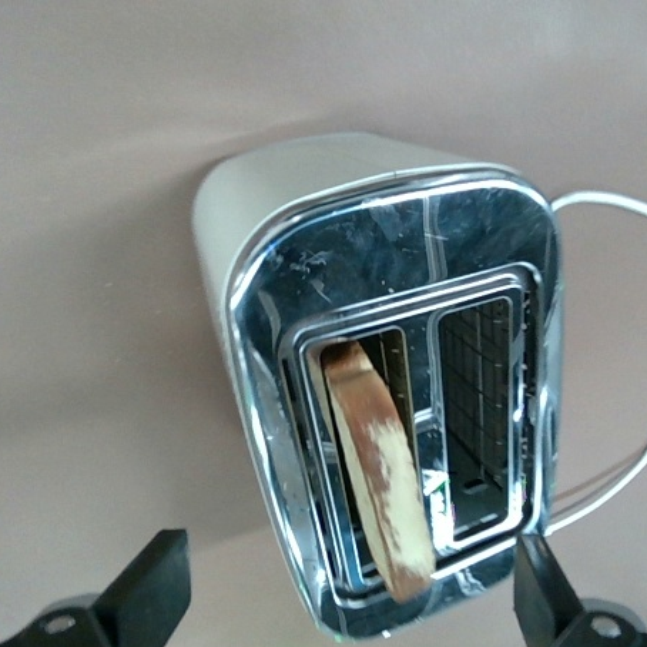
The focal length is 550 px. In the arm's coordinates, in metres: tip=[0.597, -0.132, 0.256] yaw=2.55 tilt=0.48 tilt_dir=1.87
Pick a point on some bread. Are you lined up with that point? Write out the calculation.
Bread: at (369, 431)
Where the gripper would land: (297, 423)
Error right in the image ≈ 0.019 m
Error up in the image ≈ 0.014 m
Image right, in the arm's axes = (cos(yaw), sin(yaw)) = (cos(2.55), sin(2.55)) = (-0.830, 0.558)
Image up, in the arm's axes = (-sin(yaw), cos(yaw)) = (-0.558, -0.830)
Move = error right × image right + error up × image up = 0.019 × (-0.830, 0.558) + 0.014 × (-0.558, -0.830) = (-0.024, -0.001) m
Target = tip + move = (0.597, -0.132) + (-0.024, -0.001) = (0.573, -0.133) m
Length of the move = √((-0.024)² + (-0.001)²) = 0.024 m
Lined up (within 0.02 m)? 0.024 ≥ 0.02, so no
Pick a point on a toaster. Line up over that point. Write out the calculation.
Toaster: at (413, 252)
Where the gripper would land: (297, 423)
Error right in the image ≈ 0.050 m
Error up in the image ≈ 0.067 m
Image right, in the arm's axes = (cos(yaw), sin(yaw)) = (cos(2.55), sin(2.55)) = (-0.830, 0.558)
Image up, in the arm's axes = (-sin(yaw), cos(yaw)) = (-0.558, -0.830)
Move = error right × image right + error up × image up = 0.050 × (-0.830, 0.558) + 0.067 × (-0.558, -0.830) = (-0.079, -0.028) m
Target = tip + move = (0.597, -0.132) + (-0.079, -0.028) = (0.518, -0.160) m
Length of the move = √((-0.079)² + (-0.028)²) = 0.084 m
Already lined up (within 0.02 m)? 0.084 ≥ 0.02, so no
